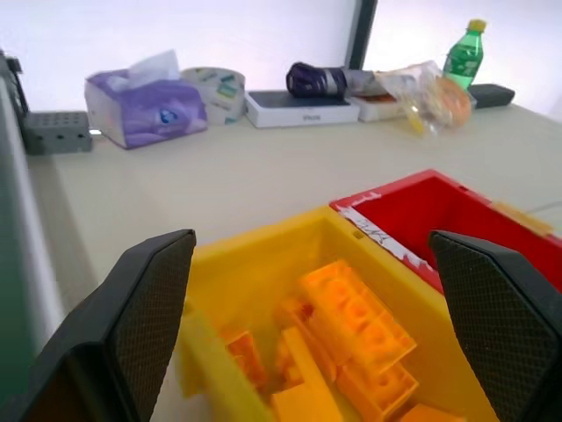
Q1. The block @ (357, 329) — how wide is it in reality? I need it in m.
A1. 0.040 m.

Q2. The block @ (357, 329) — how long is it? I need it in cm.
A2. 6.7 cm.

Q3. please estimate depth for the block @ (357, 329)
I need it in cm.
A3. 19.2 cm.

